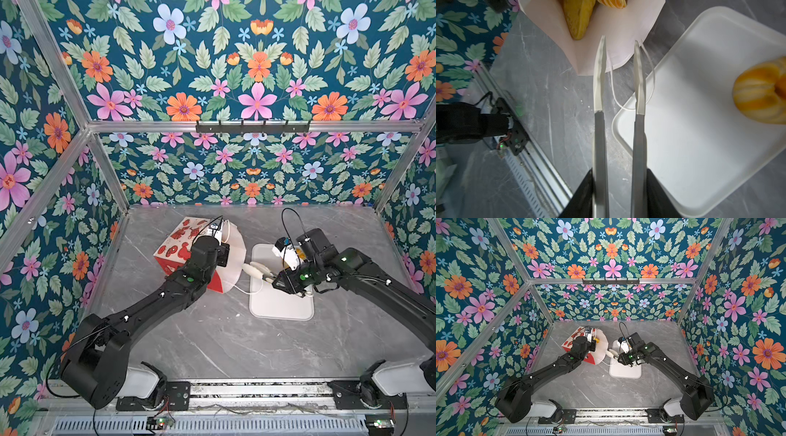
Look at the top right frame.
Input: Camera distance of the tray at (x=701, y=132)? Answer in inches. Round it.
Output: 9 inches
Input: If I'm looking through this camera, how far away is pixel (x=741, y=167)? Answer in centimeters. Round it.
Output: 20 centimeters
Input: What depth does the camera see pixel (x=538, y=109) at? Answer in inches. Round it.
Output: 15 inches
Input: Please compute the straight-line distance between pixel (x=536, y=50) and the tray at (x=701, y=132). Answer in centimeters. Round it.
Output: 50 centimeters
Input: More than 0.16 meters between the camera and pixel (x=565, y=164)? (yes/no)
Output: yes
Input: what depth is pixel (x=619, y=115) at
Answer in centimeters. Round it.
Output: 27 centimeters
